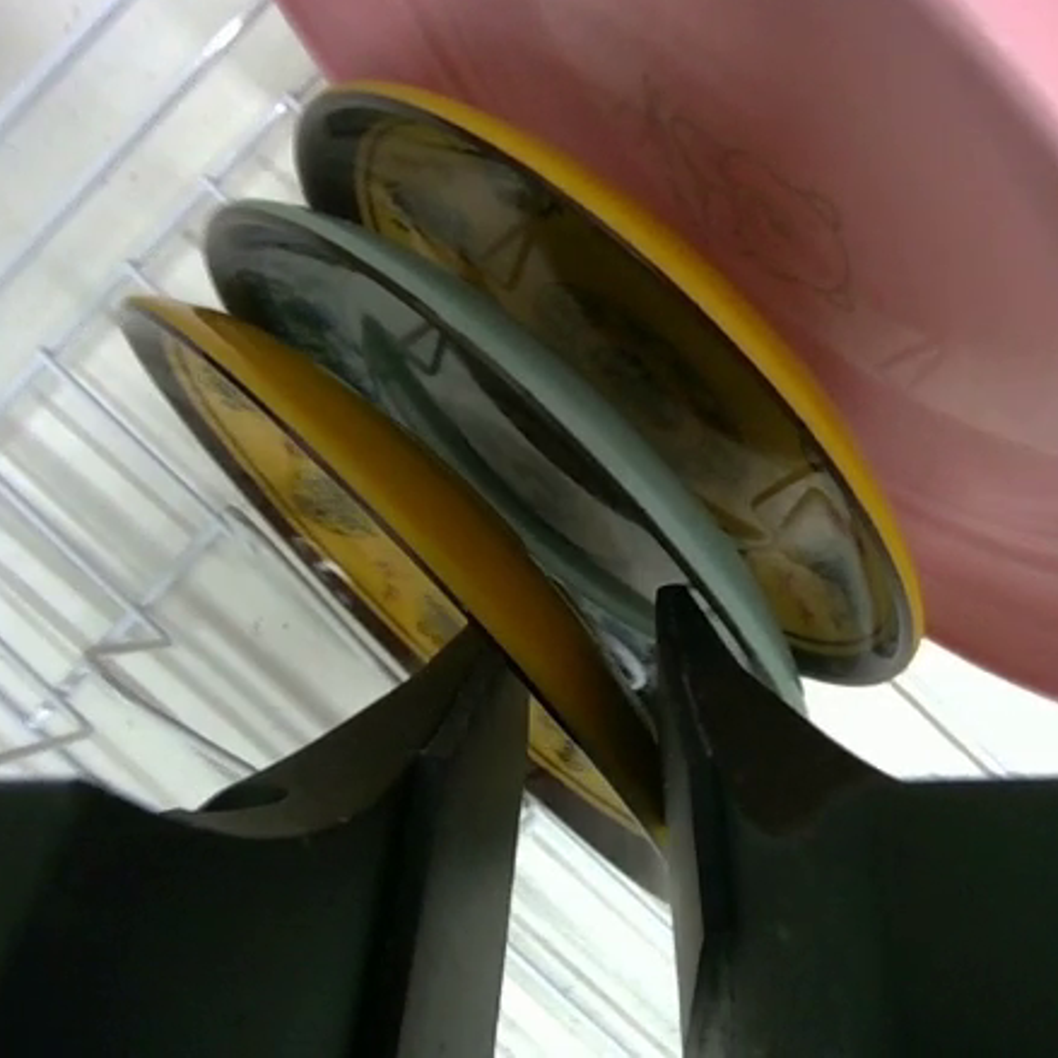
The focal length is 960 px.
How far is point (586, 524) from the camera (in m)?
0.157
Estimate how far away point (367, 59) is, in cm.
17.5
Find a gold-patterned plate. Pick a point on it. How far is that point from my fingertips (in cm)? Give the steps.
Where the fingertips would meet: at (593, 610), depth ~ 14.9 cm
Gold-patterned plate: at (410, 165), depth ~ 15.1 cm
Ahead = object depth - fingertip depth = 15.1 - 14.9 = 0.2 cm
Right of the fingertips ~ -2.9 cm
Down from the fingertips ~ -7.0 cm
Total distance = sqrt(ahead**2 + right**2 + down**2) = sqrt(0.2**2 + (-2.9)**2 + (-7.0)**2) = 7.6 cm
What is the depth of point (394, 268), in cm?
13.0
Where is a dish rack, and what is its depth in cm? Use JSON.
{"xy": [73, 83], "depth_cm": 26.1}
